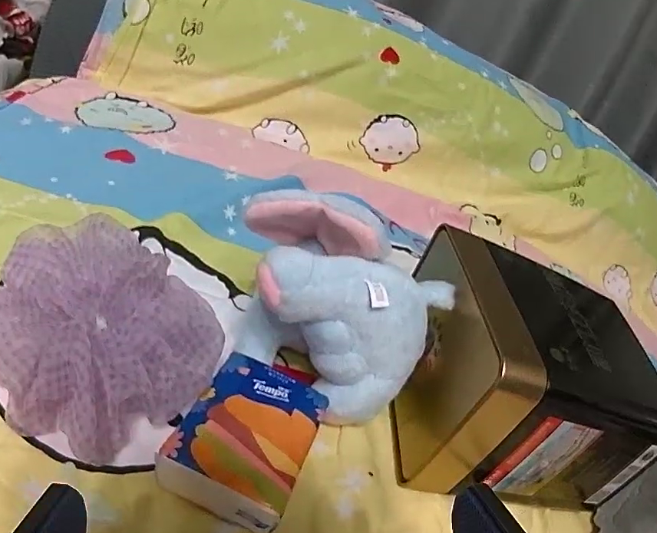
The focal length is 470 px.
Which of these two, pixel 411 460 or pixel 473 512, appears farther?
pixel 411 460

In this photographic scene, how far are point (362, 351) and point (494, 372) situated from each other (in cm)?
5.9

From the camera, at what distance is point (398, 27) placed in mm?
576

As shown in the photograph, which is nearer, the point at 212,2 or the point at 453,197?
the point at 212,2

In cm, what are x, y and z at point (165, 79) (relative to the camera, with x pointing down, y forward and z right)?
(-23.0, 51.0, -18.4)

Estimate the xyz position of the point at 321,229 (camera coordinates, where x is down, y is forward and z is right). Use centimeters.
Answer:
(-1.6, 20.9, -0.3)

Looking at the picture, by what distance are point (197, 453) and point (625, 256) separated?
29.37 inches

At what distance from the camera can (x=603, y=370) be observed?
203mm

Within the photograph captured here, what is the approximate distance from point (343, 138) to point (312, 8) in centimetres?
17.5

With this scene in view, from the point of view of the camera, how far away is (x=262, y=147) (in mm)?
485

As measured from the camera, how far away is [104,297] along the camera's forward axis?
0.631 ft

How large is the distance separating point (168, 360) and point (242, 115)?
0.428 m

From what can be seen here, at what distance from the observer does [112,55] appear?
0.483 meters

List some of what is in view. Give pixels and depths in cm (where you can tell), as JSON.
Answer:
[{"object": "purple mesh puff", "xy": [91, 327]}, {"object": "black tin", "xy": [545, 366], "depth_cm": 18.4}]

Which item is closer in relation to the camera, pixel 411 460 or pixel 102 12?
pixel 411 460

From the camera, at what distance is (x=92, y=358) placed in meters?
0.159

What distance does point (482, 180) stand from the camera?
61.5 cm

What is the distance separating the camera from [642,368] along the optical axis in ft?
0.749
